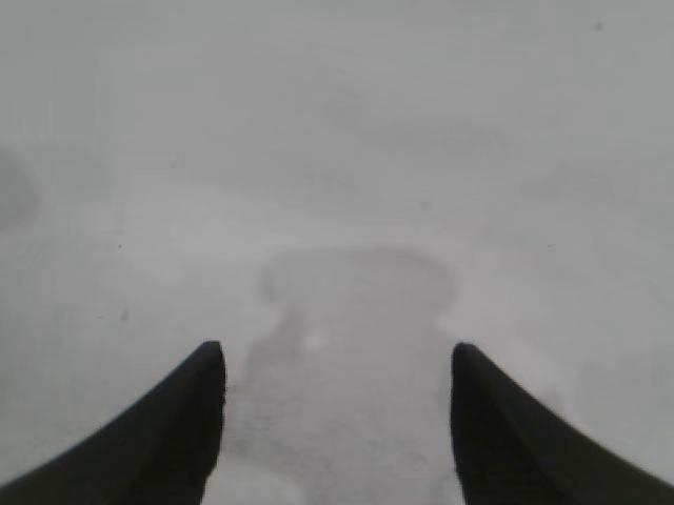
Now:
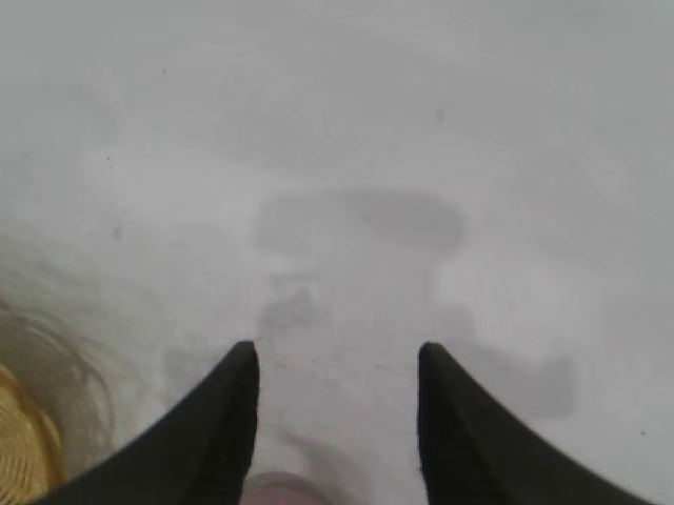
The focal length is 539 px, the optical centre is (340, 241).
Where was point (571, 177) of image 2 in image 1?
[546, 256]
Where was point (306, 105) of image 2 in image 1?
[302, 194]
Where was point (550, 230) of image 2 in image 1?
[529, 307]
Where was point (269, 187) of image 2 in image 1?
[267, 269]
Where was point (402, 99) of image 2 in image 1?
[389, 187]
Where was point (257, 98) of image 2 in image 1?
[257, 188]
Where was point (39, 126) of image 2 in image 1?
[55, 217]
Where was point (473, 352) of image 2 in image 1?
hidden
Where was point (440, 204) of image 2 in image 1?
[427, 283]
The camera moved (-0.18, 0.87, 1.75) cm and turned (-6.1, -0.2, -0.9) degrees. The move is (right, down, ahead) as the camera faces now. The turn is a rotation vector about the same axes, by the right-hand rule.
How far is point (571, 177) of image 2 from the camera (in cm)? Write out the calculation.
Same point in image 1: (546, 256)
Lens distortion: small
Corrected for the turn = (546, 256) rotated by (6.1, 0.2, 0.9) degrees = (549, 202)
Parallax in y = 202 - 177 = 25 px
Pixels from centre = 202 - 241 = -39 px
Depth = (focal length * move down - pixels from centre * move ahead) / parallax = (539 * 0.87 - (-39) * 1.75) / 25 = (468.93 - (-68.25)) / 25 = 537.18 / 25 = 21.5 cm
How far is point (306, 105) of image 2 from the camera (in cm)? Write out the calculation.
Same point in image 1: (302, 194)
Lens distortion: small
Corrected for the turn = (302, 194) rotated by (6.1, 0.2, 0.9) degrees = (305, 135)
Parallax in y = 135 - 105 = 30 px
Pixels from centre = 135 - 241 = -106 px
Depth = (focal length * move down - pixels from centre * move ahead) / parallax = (539 * 0.87 - (-106) * 1.75) / 30 = (468.93 - (-185.5)) / 30 = 654.43 / 30 = 21.8 cm
